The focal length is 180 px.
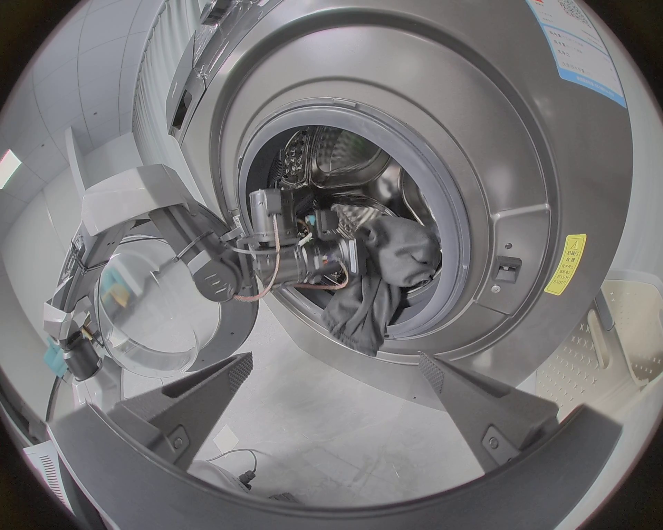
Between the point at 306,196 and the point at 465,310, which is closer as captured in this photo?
the point at 465,310

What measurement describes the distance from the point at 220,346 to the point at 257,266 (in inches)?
12.55

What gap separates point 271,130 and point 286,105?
0.030 meters

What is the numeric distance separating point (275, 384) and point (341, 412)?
26.0 cm

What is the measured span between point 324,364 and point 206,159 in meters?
0.650

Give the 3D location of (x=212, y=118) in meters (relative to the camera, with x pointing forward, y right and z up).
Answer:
(0.168, -0.159, 0.195)

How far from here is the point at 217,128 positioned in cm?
18.1

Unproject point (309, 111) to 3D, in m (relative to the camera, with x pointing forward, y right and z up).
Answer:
(0.118, -0.018, 0.125)

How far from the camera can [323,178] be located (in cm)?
49.5

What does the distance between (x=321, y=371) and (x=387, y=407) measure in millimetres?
243

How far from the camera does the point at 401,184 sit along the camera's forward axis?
36.5cm

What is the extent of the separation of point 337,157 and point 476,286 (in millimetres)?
446

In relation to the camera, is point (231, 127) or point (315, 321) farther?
point (315, 321)

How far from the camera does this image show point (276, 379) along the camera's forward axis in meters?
0.564

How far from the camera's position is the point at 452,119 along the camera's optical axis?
0.077m

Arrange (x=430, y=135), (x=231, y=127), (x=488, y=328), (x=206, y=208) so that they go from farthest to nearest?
(x=206, y=208) > (x=231, y=127) > (x=488, y=328) > (x=430, y=135)

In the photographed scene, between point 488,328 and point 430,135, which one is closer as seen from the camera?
point 430,135

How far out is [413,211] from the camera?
1.275 feet

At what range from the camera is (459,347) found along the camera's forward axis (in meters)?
0.183

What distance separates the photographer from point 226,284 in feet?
0.650

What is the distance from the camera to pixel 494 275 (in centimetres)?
11.7

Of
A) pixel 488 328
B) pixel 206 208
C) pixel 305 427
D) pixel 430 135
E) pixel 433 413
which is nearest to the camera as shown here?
pixel 430 135

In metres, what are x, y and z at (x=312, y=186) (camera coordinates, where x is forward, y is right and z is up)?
(0.522, -0.060, 0.239)
